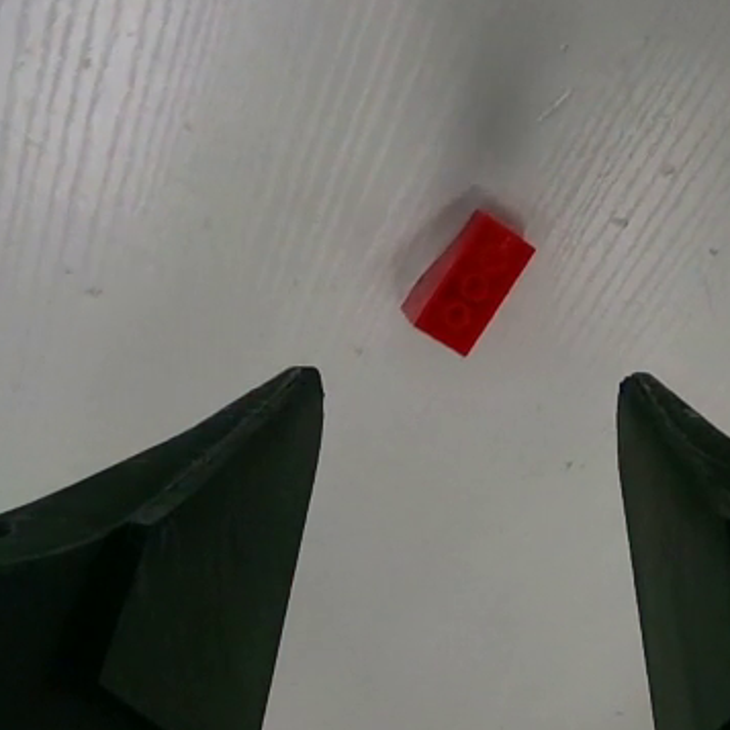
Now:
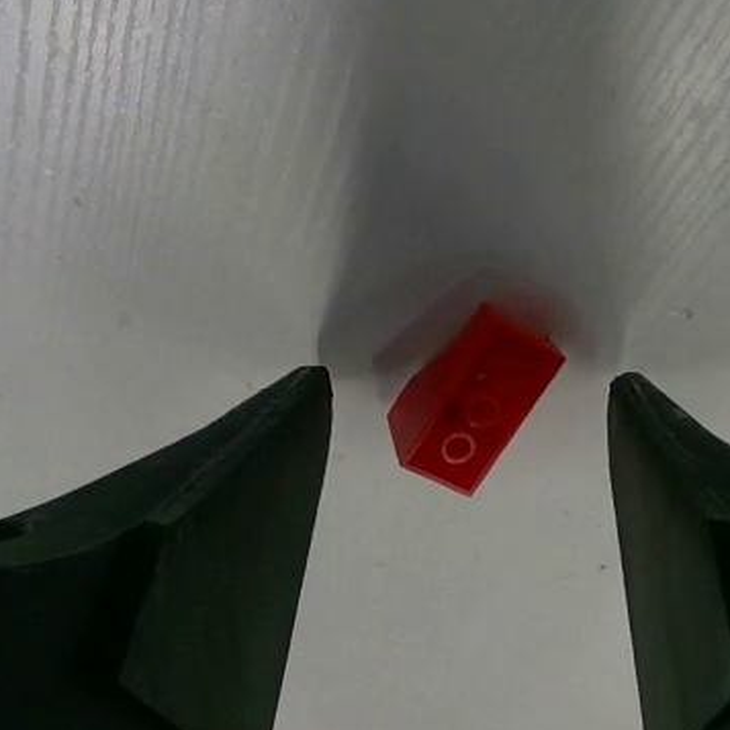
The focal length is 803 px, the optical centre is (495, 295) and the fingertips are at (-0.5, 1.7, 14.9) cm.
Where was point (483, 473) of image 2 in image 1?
[475, 336]
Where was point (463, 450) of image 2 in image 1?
[460, 317]
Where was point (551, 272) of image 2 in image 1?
[526, 189]
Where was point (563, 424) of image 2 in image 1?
[535, 305]
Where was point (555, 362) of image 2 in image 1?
[528, 253]
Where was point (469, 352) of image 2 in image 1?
[463, 246]
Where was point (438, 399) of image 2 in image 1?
[441, 277]
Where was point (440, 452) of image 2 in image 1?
[442, 318]
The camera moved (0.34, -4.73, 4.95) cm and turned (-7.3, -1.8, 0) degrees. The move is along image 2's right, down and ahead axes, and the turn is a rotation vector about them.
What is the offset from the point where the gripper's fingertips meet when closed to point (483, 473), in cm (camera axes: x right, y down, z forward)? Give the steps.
In image 1: (475, 336)
Lens distortion: small
Corrected for the turn = (475, 336) rotated by (7.3, 1.8, 0) degrees = (500, 234)
Disparity in y = 234 - 473 = -239 px
Pixels from centre = 234 - 295 = -61 px
Depth = (focal length · move down - pixels from centre · move ahead) / disparity = (803 · (-4.73) - (-61) · 4.95) / (-239) = (-3798.19 - (-301.95)) / (-239) = -3496.24 / (-239) = 14.6 cm
Right of the camera = (x - centre x) · depth / focal length = (483 - 495) · 14.6 / 803 = -0.2 cm
Down from the camera = (y - centre y) · depth / focal length = (473 - 295) · 14.6 / 803 = 3.2 cm
Offset = (right, down, depth) - fingertips = (-0.2, 3.2, 14.6) - (-0.5, 1.7, 14.9) = (0.3, 1.5, -0.3) cm
Is that point where the fingertips would close? yes
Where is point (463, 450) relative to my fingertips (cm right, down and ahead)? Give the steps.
In image 1: (460, 317)
Lens distortion: small
Corrected for the turn = (460, 317) rotated by (7.3, 1.8, 0) degrees = (485, 214)
Disparity in y = 214 - 450 = -236 px
Pixels from centre = 214 - 295 = -81 px
Depth = (focal length · move down - pixels from centre · move ahead) / disparity = (803 · (-4.73) - (-81) · 4.95) / (-236) = (-3798.19 - (-400.95)) / (-236) = -3397.24 / (-236) = 14.4 cm
Right of the camera = (x - centre x) · depth / focal length = (463 - 495) · 14.4 / 803 = -0.6 cm
Down from the camera = (y - centre y) · depth / focal length = (450 - 295) · 14.4 / 803 = 2.8 cm
Offset = (right, down, depth) - fingertips = (-0.6, 2.8, 14.4) - (-0.5, 1.7, 14.9) = (-0.1, 1.1, -0.5) cm
Is that point where the fingertips would close? yes
